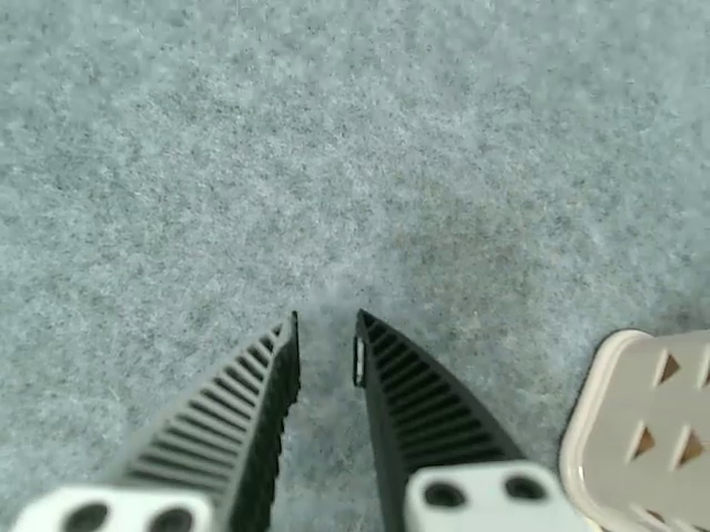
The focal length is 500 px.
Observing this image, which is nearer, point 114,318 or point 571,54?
point 114,318

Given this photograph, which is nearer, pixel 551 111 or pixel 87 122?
pixel 87 122

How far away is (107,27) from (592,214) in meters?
0.18

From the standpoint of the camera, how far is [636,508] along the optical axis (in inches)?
5.20

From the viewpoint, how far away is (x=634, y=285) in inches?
7.20

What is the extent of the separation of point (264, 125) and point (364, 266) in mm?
58

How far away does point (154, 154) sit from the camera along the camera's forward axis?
15.9 cm

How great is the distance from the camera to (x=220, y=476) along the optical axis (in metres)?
0.08

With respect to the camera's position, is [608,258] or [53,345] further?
[608,258]

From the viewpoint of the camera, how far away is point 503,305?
0.565 feet

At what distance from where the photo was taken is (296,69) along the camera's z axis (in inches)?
6.81

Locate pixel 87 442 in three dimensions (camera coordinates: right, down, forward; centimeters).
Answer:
(-7.5, 4.9, 14.1)

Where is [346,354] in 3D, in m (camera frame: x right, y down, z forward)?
(-0.002, 0.027, 0.159)

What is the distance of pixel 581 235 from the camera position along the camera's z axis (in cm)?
18.3

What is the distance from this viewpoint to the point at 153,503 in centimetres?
7.4

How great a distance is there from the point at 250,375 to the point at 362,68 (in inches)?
4.70

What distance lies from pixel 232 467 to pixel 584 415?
0.407 feet

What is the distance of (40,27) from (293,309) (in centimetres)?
12.1

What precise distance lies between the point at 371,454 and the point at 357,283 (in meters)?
0.05

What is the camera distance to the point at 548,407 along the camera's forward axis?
0.17m

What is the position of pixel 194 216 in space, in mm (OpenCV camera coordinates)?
(-50, -17, 158)
